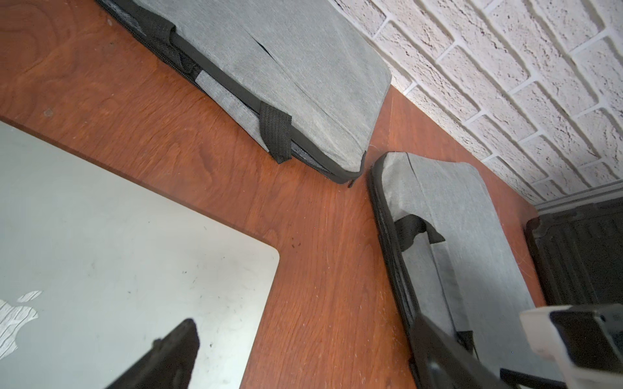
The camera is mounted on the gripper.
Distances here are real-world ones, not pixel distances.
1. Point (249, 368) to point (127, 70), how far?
291 millimetres
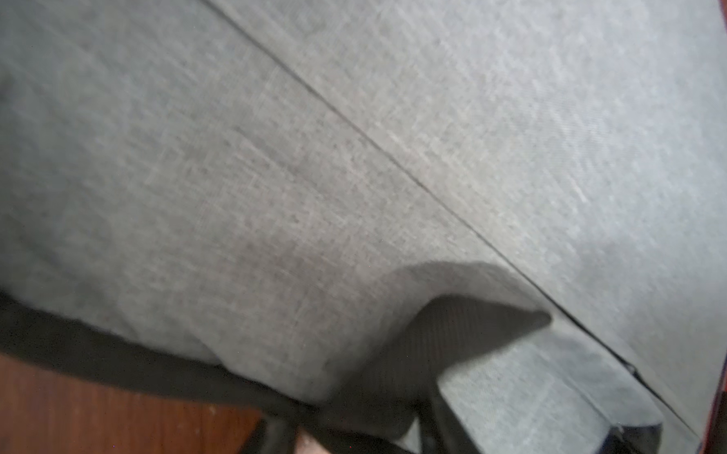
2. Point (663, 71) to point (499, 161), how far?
111 millimetres
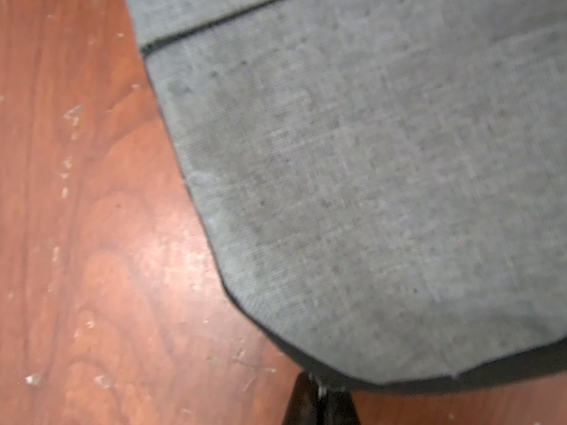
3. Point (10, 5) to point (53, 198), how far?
53 millimetres
